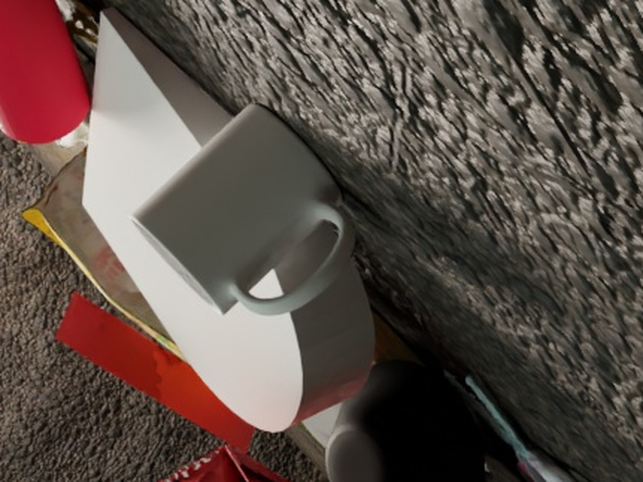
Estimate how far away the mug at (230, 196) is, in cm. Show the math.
Edges: (194, 155), (324, 290)
Physical size ≈ 10.0 cm
Apparent size = √((324 − 194)² + (290 − 155)²) = 187 px
Focal length ≈ 1370 px
Depth = focal length × physical size ÷ apparent size = 1370 × 10.0 ÷ 187 = 73.3 cm
